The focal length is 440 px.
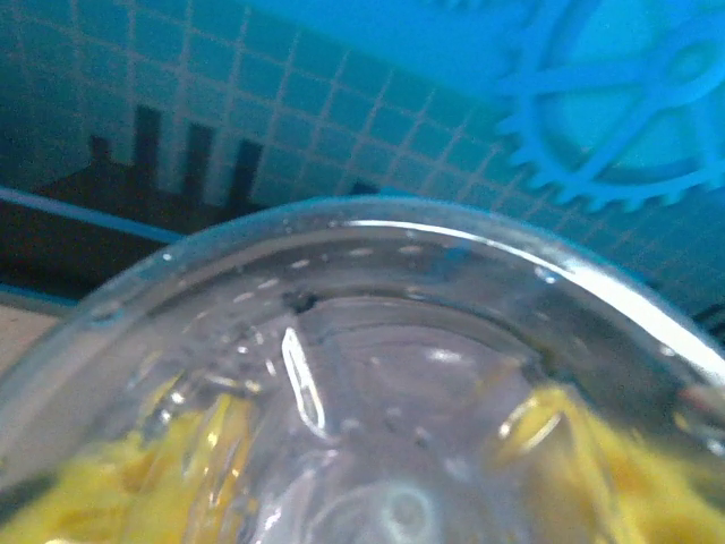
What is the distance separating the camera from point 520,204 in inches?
17.03

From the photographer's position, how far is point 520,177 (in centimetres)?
40.9

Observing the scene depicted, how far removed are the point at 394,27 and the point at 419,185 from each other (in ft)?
0.467

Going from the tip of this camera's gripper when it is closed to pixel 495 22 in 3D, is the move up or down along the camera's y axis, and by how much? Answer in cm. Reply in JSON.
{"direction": "up", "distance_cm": 21.2}

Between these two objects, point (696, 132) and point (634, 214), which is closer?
point (696, 132)

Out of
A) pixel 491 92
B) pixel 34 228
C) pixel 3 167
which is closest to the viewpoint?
pixel 491 92

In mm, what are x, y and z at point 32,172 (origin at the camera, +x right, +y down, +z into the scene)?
(-310, -93, 410)

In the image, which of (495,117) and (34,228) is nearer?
(495,117)

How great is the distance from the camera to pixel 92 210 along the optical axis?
1.452 ft

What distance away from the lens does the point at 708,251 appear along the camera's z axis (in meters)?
0.476

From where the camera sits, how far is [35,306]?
52.0 cm

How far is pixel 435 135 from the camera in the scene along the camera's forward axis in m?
0.379

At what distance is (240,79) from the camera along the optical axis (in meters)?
0.344

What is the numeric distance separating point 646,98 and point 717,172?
4.75 inches

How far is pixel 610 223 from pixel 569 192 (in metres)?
0.068

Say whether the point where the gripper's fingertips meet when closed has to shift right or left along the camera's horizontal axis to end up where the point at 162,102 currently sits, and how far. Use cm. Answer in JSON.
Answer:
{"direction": "left", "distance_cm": 16.5}

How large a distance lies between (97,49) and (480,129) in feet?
1.007

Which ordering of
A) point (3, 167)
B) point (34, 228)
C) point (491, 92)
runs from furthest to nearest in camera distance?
point (34, 228) → point (3, 167) → point (491, 92)

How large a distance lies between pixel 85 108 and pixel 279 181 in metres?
0.169

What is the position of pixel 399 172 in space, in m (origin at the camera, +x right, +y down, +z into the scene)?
(0.034, -0.091, 0.407)

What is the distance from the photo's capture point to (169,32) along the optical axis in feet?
1.047

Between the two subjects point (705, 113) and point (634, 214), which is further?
point (634, 214)

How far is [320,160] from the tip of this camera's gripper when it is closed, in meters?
0.336

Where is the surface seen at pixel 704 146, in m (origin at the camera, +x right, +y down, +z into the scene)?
(0.301, -0.110, 0.384)

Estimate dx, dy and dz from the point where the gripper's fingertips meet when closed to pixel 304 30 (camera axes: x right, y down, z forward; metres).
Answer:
(-0.044, -0.209, 0.225)

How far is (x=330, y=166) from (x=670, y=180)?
319 mm

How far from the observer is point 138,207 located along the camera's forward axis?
0.440 m
